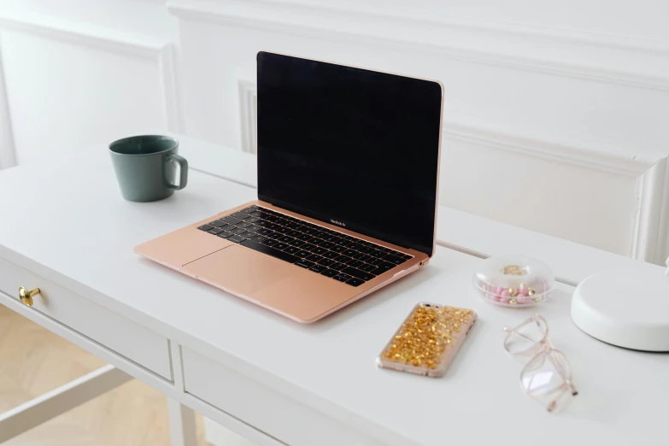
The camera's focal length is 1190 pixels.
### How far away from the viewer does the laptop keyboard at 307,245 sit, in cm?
about 147.4 cm

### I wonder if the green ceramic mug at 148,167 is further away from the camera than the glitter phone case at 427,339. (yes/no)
yes

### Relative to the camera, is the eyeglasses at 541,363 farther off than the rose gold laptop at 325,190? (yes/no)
no

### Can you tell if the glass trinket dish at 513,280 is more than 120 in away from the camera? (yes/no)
no

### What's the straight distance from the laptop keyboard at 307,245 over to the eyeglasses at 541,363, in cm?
about 37.2 cm

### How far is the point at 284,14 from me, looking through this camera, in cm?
about 210.1 cm

